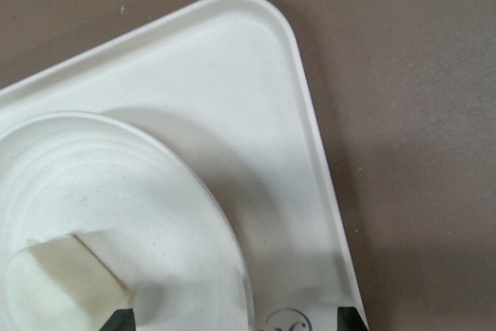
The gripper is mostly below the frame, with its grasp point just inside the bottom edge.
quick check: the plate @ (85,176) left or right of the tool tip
Left

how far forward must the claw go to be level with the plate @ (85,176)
6.3 cm

